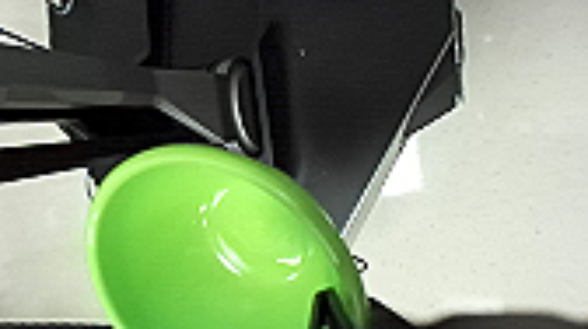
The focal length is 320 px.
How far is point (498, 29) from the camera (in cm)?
59.6
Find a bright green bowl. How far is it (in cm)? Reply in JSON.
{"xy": [211, 246], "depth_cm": 17.3}
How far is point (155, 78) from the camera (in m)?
0.273
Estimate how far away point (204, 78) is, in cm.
32.3
